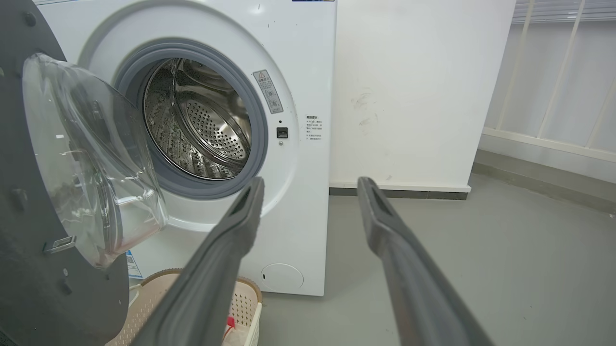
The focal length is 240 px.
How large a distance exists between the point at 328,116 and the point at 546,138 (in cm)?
162.3

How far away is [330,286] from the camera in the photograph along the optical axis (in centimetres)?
70.2

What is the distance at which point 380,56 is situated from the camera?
90.7 centimetres

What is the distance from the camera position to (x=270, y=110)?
0.459 m

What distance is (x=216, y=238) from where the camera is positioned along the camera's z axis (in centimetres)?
7.8

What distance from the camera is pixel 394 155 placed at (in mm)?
1061

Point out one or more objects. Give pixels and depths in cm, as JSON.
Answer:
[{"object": "drum", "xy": [201, 129], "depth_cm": 87.9}]

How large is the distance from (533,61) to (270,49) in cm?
163.2

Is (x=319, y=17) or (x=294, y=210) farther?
(x=294, y=210)

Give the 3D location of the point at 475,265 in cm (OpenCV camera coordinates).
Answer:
(56.0, 31.2, 76.3)

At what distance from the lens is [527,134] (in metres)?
1.379

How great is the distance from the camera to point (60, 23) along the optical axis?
0.415 metres

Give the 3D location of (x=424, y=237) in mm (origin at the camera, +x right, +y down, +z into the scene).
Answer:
(449, 252, 890)

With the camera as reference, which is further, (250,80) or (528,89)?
(528,89)

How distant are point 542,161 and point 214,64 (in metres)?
1.863

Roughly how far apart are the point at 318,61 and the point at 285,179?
9.54 inches

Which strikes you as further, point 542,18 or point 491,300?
point 542,18

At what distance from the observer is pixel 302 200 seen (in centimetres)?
51.2
